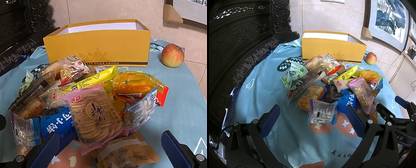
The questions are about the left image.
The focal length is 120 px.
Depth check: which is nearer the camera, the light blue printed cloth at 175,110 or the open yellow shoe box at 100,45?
The light blue printed cloth
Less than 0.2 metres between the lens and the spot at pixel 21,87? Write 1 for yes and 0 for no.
0
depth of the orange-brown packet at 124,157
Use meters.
0.134 metres
